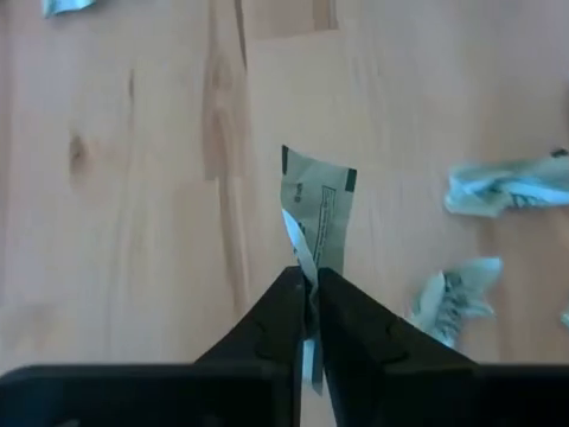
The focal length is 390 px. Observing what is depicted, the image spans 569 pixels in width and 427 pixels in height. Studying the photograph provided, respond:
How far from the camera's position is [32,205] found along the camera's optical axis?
189mm

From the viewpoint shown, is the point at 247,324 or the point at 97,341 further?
the point at 97,341

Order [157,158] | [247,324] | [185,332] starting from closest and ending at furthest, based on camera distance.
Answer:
[247,324], [185,332], [157,158]

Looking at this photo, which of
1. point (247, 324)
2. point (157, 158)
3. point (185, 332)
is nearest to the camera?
point (247, 324)

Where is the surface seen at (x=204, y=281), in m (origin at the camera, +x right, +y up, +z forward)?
(-0.036, -0.031, 0.173)

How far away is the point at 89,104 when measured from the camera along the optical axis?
0.199 m

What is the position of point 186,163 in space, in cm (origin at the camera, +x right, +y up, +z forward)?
(-4.8, 2.5, 18.7)

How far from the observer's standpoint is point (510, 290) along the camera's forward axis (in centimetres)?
16.2

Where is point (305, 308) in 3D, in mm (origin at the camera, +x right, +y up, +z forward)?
(4, -21, 84)

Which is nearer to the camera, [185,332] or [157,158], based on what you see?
[185,332]

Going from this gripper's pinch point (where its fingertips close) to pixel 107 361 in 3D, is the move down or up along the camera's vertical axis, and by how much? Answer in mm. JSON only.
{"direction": "down", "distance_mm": 46}

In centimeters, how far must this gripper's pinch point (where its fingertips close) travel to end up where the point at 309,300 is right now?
1.5

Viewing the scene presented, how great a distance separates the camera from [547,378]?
0.035m

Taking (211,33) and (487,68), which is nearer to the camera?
(487,68)

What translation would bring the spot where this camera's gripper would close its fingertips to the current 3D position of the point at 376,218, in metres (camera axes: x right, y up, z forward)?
(0.034, 0.018, 0.064)

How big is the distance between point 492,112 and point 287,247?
0.366 ft

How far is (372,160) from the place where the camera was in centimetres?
18.0

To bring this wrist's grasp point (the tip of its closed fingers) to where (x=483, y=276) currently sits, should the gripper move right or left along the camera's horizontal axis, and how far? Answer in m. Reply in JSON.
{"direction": "right", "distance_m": 0.071}

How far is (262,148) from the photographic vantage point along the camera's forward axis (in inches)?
7.31

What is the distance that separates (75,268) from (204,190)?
0.072m

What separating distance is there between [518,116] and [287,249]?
11.9cm

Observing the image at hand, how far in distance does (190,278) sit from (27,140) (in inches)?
4.59

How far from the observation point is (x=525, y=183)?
0.152 meters

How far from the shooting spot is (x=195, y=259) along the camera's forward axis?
0.578ft

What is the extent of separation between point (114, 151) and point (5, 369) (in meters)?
0.114

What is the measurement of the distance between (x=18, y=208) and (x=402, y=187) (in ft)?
0.619

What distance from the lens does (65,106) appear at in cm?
20.0
